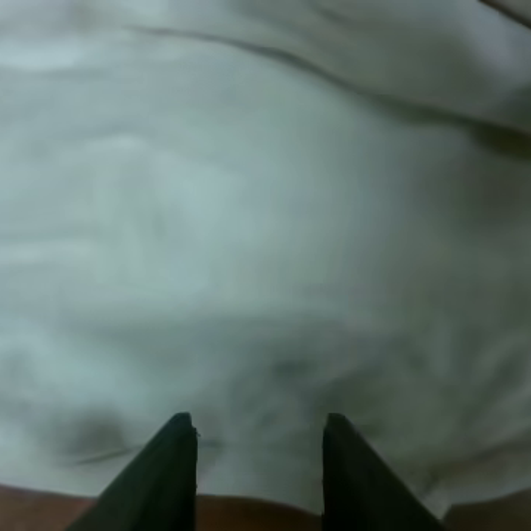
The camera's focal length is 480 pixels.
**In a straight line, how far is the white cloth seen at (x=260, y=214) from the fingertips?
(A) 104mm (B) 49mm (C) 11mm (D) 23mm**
(B) 49mm

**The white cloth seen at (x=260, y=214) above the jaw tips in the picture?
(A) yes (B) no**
(A) yes

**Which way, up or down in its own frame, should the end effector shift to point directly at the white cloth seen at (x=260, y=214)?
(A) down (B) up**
(B) up

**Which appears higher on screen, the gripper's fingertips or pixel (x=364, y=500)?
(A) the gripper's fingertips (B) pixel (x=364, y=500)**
(A) the gripper's fingertips

